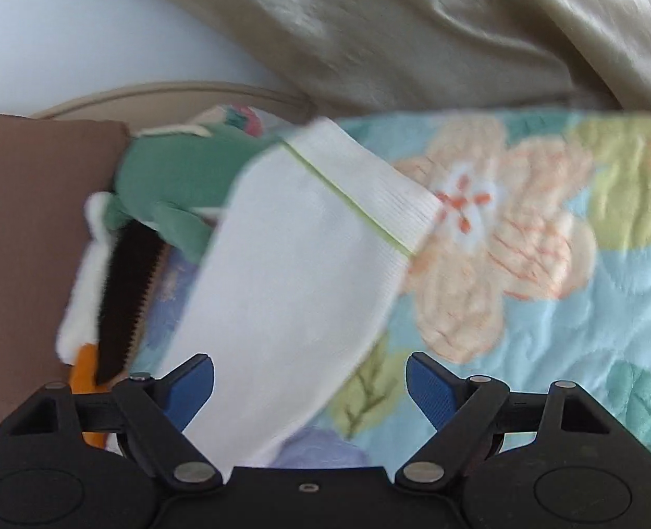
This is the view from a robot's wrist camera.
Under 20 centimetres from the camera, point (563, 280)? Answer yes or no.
yes
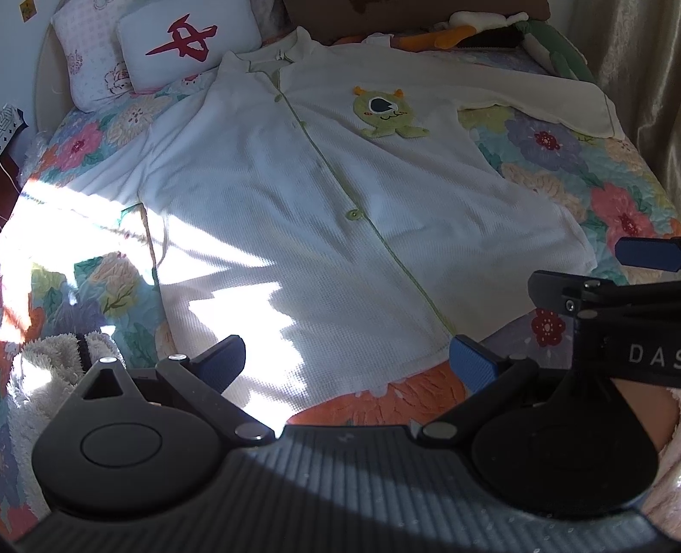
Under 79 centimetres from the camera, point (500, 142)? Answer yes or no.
yes
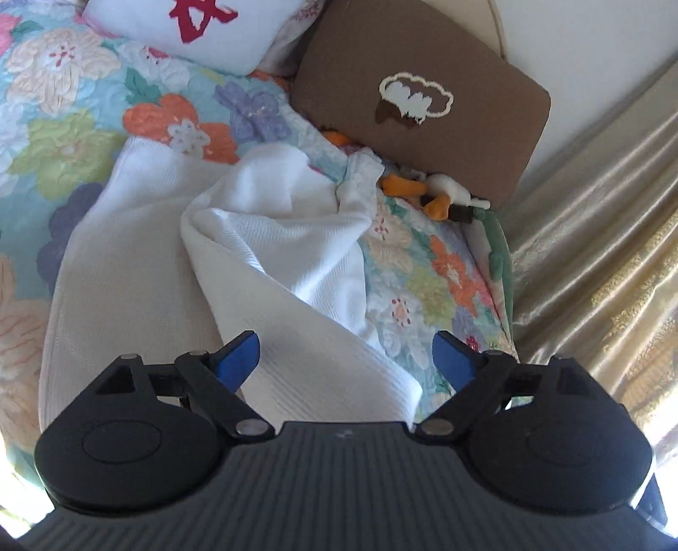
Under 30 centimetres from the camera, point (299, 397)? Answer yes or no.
yes
